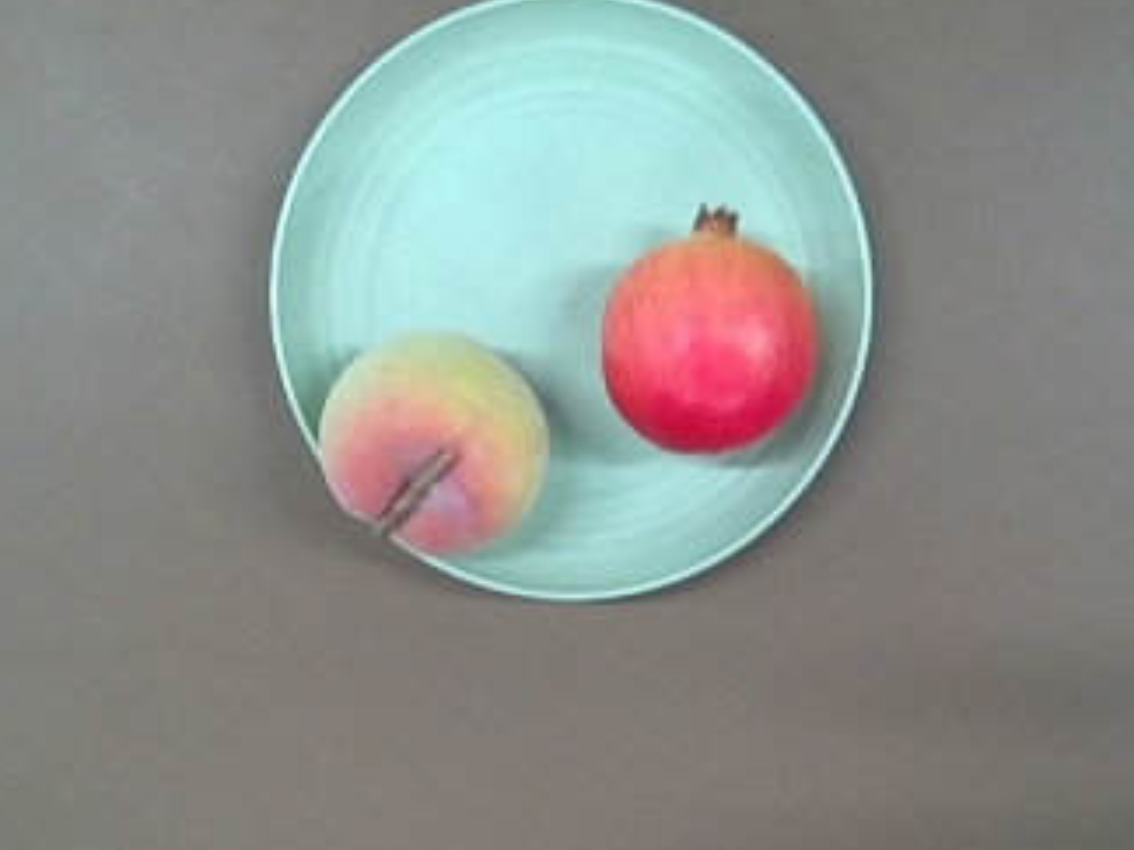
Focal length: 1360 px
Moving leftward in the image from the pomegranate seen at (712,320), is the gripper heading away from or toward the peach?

toward

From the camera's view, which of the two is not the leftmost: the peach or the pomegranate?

the pomegranate

